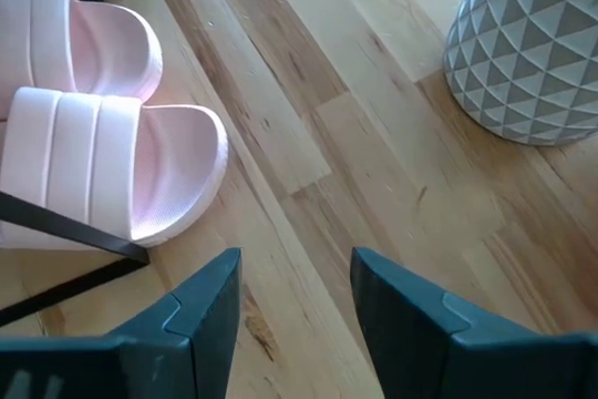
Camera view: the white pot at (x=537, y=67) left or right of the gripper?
Right.

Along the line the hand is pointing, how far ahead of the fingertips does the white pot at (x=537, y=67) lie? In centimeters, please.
~10.6 centimetres.

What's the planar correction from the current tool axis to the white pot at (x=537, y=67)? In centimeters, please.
13.3 centimetres to the right; 5.6 centimetres up.

